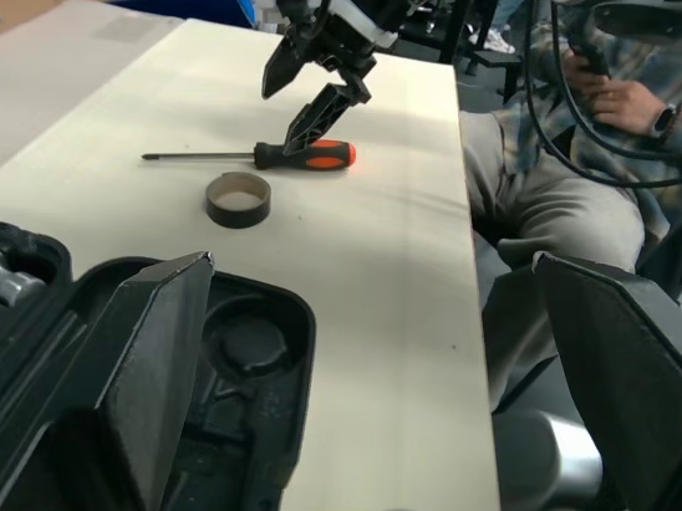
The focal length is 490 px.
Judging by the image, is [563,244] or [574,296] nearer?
[574,296]

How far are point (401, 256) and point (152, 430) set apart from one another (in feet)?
0.999

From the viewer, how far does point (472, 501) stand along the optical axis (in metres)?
0.236

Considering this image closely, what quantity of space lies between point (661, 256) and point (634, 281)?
95.9cm

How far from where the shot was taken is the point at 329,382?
10.78 inches

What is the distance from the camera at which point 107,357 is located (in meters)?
0.062

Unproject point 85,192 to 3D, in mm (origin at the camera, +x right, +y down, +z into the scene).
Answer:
(-194, -48, 371)

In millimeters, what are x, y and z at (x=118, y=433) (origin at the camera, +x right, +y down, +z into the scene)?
(-27, 22, 61)

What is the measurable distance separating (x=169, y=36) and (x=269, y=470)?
603 millimetres

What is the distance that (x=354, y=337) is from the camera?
0.300m

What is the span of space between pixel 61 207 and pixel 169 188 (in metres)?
0.078

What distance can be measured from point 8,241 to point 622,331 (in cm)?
31.9

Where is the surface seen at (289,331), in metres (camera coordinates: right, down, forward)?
(-0.029, 0.042, 0.277)

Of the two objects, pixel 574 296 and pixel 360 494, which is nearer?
pixel 574 296

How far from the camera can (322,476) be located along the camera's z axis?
233 mm

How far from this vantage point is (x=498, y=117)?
99.9 centimetres

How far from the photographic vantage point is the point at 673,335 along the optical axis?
0.068 m

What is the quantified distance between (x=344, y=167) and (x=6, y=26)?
0.475 metres

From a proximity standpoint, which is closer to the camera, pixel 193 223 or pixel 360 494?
pixel 360 494

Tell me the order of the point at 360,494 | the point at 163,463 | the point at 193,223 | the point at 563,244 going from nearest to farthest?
the point at 163,463 < the point at 360,494 < the point at 193,223 < the point at 563,244

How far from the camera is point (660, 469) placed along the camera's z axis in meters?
0.067

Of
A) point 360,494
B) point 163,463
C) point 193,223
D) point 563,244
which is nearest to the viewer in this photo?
point 163,463

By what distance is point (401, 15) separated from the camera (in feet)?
1.102
